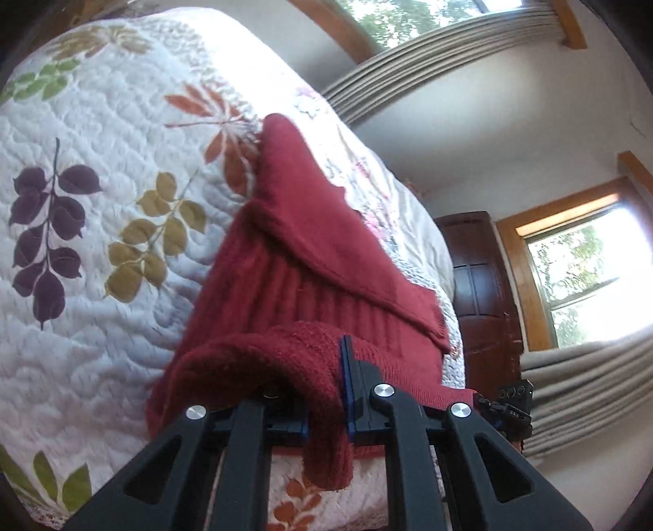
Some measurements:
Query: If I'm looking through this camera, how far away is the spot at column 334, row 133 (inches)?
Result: 36.1
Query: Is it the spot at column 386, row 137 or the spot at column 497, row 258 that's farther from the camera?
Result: spot at column 386, row 137
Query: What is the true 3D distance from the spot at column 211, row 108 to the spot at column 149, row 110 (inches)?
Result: 2.8
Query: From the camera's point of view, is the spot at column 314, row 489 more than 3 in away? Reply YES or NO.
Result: YES
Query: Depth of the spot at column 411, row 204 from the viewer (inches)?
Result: 48.8
